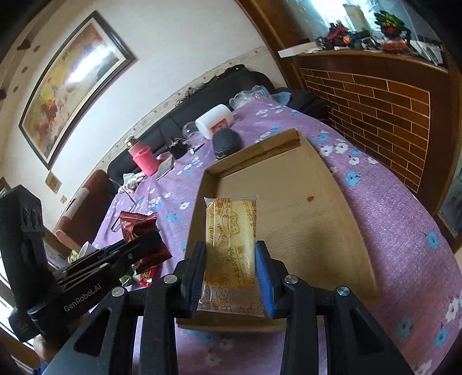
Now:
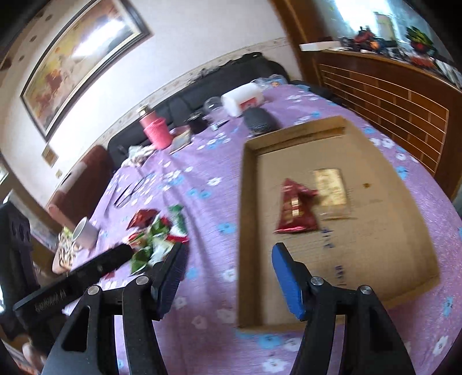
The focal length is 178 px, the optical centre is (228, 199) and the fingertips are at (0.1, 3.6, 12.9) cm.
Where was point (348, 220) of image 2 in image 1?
[290, 235]
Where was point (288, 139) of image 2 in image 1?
[246, 159]
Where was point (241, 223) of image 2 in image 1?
[189, 241]
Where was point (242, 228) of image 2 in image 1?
[190, 246]
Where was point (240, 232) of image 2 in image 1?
[187, 249]
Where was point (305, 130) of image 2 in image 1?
[261, 148]
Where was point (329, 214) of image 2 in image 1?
[272, 230]
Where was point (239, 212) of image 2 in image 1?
[189, 233]
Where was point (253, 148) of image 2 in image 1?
[215, 172]
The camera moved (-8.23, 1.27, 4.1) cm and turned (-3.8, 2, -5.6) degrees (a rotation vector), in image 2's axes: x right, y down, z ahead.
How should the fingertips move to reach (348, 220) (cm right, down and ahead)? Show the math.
In image 1: (290, 235)
Lens distortion: too large to triangulate
Depth by eye ≈ 17.6 cm
Right of the camera ≈ 14.4 cm
Down from the camera ≈ 2.6 cm
Offset = (right, down, depth) - fingertips = (14.4, 2.6, 17.6) - (0.1, 3.6, 12.9) = (14.3, -1.0, 4.7) cm
Would the fingertips close on that exact spot? no
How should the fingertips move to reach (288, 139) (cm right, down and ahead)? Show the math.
In image 1: (246, 159)
Lens distortion: too large to triangulate
Depth by eye ≈ 30.5 cm
Right of the camera ≈ 11.1 cm
Down from the camera ≈ -11.1 cm
Offset = (right, down, depth) - fingertips = (11.1, -11.1, 30.5) - (0.1, 3.6, 12.9) = (11.0, -14.7, 17.6) cm
Would the fingertips close on that exact spot? no
